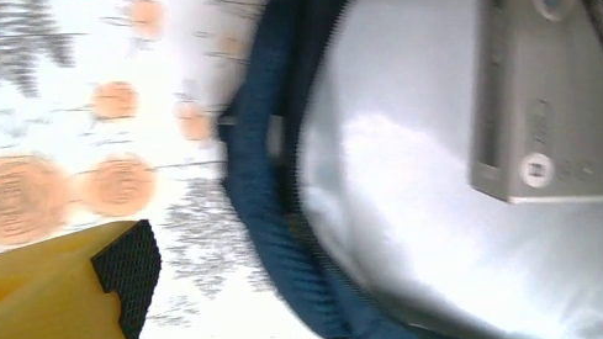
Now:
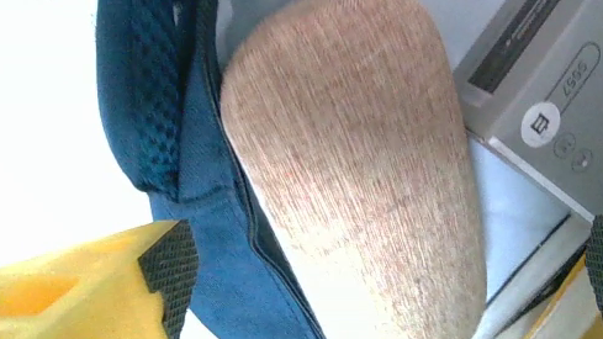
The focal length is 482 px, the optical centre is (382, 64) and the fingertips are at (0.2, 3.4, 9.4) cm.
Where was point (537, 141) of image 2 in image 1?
[543, 181]
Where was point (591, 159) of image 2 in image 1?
[590, 165]
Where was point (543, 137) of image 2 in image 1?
[545, 176]
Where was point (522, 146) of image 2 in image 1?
[536, 190]
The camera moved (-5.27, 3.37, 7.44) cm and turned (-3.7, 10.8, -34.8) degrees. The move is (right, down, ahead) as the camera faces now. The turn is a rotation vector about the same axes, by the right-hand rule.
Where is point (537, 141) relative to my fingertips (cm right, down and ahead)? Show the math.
Same point in image 1: (543, 181)
Lens distortion: small
Corrected for the turn = (543, 181) rotated by (3.7, -10.8, 34.8) degrees = (369, 189)
Parallax in x = 369 - 537 = -168 px
Pixels from centre = 369 - 382 = -13 px
Depth = (focal length · move right - pixels from centre · move ahead) / parallax = (482 · (-5.27) - (-13) · 7.44) / (-168) = (-2540.14 - (-96.72)) / (-168) = -2443.42 / (-168) = 14.5 cm
Right of the camera = (x - centre x) · depth / focal length = (537 - 382) · 14.5 / 482 = 4.7 cm
Down from the camera = (y - centre y) · depth / focal length = (141 - 64) · 14.5 / 482 = 2.3 cm
From the fingertips = (right, down, depth) - fingertips = (4.7, 2.3, 14.5) - (0.2, 3.4, 9.4) = (4.5, -1.1, 5.1) cm
Between the fingers? no
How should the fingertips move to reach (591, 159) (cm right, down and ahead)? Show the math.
Same point in image 1: (590, 165)
Lens distortion: small
Corrected for the turn = (590, 165) rotated by (3.7, -10.8, 34.8) degrees = (414, 199)
Parallax in x = 414 - 591 = -177 px
Pixels from centre = 414 - 382 = 32 px
Depth = (focal length · move right - pixels from centre · move ahead) / parallax = (482 · (-5.27) - 32 · 7.44) / (-177) = (-2540.14 - 238.08) / (-177) = -2778.22 / (-177) = 15.7 cm
Right of the camera = (x - centre x) · depth / focal length = (591 - 382) · 15.7 / 482 = 6.8 cm
Down from the camera = (y - centre y) · depth / focal length = (159 - 64) · 15.7 / 482 = 3.1 cm
From the fingertips = (right, down, depth) - fingertips = (6.8, 3.1, 15.7) - (0.2, 3.4, 9.4) = (6.6, -0.3, 6.3) cm
Between the fingers? no
